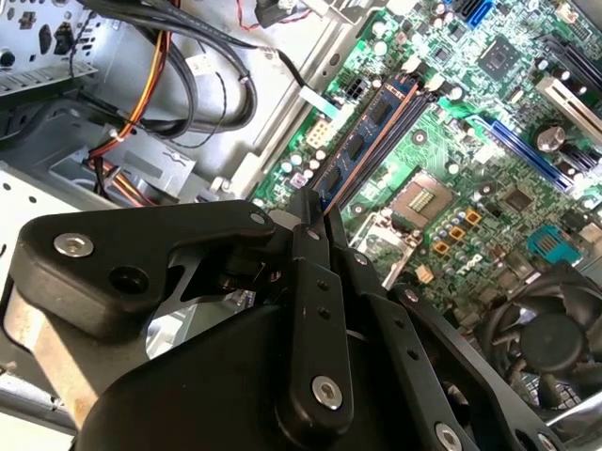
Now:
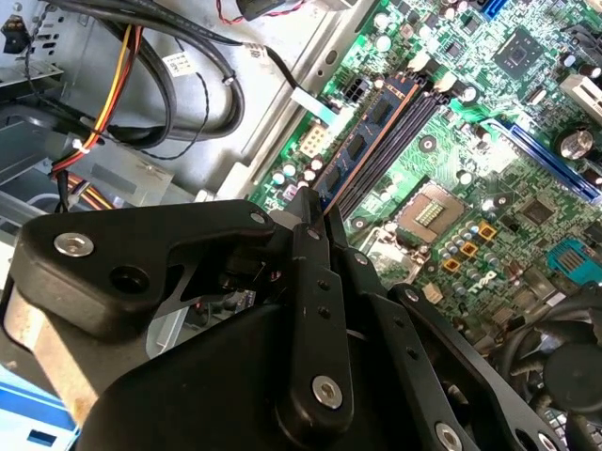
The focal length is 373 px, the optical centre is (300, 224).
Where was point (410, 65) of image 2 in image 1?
[403, 67]
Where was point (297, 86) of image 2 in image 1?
[304, 85]
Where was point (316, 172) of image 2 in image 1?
[320, 162]
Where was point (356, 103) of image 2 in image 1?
[357, 100]
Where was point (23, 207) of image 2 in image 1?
[69, 185]
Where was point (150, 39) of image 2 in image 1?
[176, 43]
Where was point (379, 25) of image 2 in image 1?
[377, 32]
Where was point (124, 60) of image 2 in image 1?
[157, 62]
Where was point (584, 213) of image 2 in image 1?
[560, 202]
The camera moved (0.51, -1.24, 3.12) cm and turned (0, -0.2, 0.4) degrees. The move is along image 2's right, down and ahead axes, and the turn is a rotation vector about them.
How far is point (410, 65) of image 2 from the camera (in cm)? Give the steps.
Same point in image 1: (403, 67)
Lens distortion: small
Corrected for the turn = (403, 67) rotated by (0, 0.2, -0.4) degrees = (403, 66)
Shift in x = 403 - 410 = -7 px, too small to triangulate
Depth: about 21.6 cm
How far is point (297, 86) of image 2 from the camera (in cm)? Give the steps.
Same point in image 1: (304, 85)
Lens distortion: small
Corrected for the turn = (304, 85) rotated by (0, 0.2, -0.4) degrees = (304, 85)
Shift in x = 304 - 297 = 7 px, too small to triangulate
Depth: about 22.5 cm
